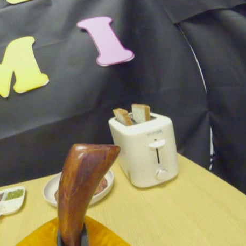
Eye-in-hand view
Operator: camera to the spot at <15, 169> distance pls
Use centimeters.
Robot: 59.7 cm
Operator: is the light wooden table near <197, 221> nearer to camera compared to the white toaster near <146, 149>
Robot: yes
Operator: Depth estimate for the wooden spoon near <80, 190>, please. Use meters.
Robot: 0.077 m
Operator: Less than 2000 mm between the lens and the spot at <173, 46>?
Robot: yes
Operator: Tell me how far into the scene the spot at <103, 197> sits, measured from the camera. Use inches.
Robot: 15.3 in
